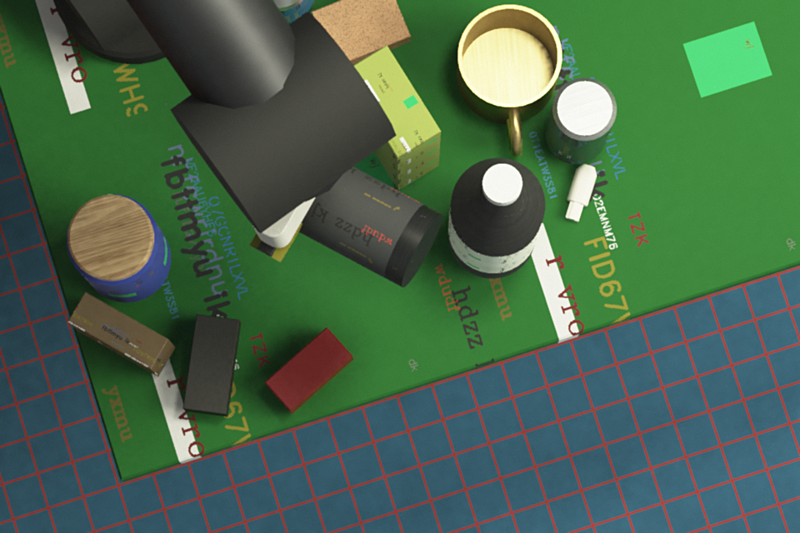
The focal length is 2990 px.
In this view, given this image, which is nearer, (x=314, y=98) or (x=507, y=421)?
(x=314, y=98)

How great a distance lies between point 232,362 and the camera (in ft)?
8.324

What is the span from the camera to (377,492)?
3.271m

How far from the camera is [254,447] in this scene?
10.754 ft

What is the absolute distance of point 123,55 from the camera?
256.7cm

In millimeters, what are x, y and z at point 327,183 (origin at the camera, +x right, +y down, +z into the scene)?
(-49, -57, 2038)

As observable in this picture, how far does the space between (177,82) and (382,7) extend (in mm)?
190

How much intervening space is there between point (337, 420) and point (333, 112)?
51.60 inches

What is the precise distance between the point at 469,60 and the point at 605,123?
0.187 meters

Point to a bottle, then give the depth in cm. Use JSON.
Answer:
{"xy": [495, 217], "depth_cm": 234.7}

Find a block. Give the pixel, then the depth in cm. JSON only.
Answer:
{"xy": [212, 365], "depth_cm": 253.7}

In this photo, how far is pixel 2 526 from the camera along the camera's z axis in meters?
3.268

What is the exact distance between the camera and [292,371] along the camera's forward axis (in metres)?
2.532

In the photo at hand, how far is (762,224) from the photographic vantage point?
8.468 feet

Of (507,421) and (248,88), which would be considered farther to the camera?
(507,421)

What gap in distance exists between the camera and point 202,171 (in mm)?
2588

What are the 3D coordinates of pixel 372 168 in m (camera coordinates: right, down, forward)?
(-0.023, -0.085, 2.588)

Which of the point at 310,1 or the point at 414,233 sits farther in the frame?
the point at 310,1

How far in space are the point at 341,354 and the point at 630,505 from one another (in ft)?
2.679
